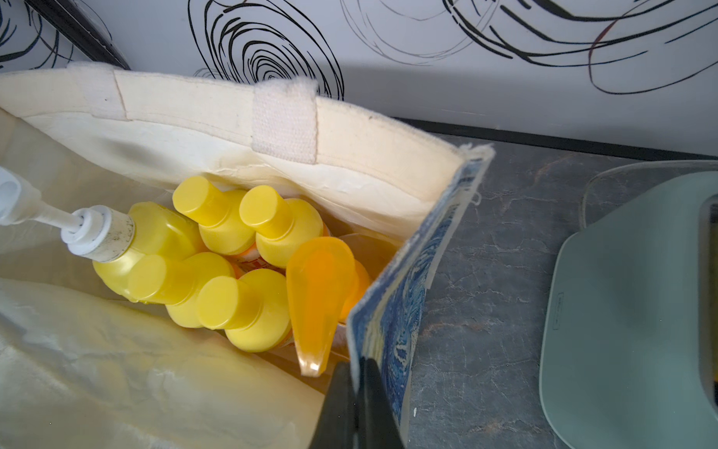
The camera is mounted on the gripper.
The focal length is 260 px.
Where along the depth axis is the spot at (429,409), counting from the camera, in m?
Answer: roughly 0.312 meters
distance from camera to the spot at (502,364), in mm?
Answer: roughly 315 millimeters
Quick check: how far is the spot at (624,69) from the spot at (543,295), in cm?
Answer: roughly 27.3 centimeters
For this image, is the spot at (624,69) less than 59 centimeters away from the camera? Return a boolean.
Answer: true
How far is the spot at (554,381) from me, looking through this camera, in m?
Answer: roughly 0.270 meters
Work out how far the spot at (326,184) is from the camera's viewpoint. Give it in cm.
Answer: roughly 14.6 centimeters
